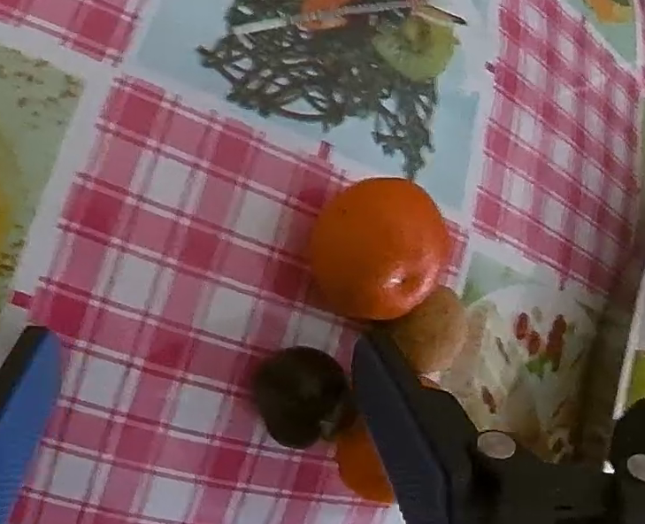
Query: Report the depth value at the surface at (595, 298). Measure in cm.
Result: 22.8 cm
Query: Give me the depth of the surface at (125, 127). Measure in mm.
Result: 124 mm
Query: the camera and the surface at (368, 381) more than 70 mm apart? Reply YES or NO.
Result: YES
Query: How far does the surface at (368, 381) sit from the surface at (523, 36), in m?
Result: 0.166 m
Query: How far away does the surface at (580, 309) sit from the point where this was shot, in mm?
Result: 222 mm
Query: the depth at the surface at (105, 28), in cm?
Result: 12.1 cm
